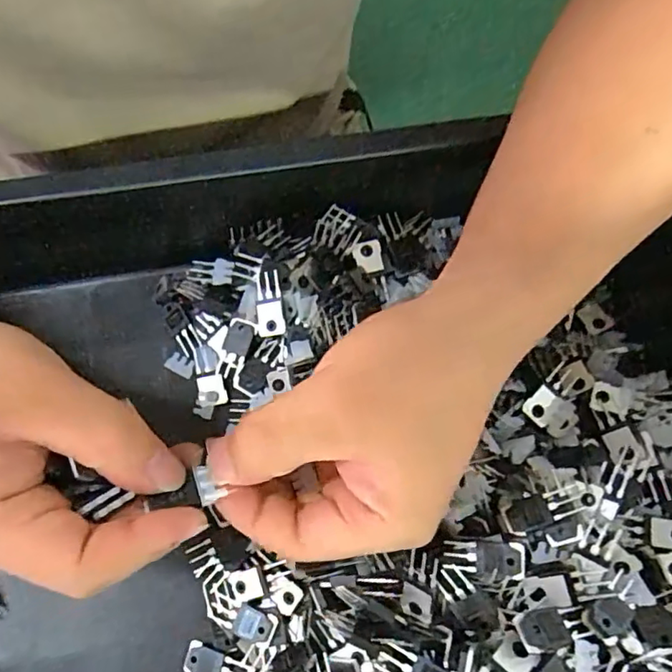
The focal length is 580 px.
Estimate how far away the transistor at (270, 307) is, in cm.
31.1
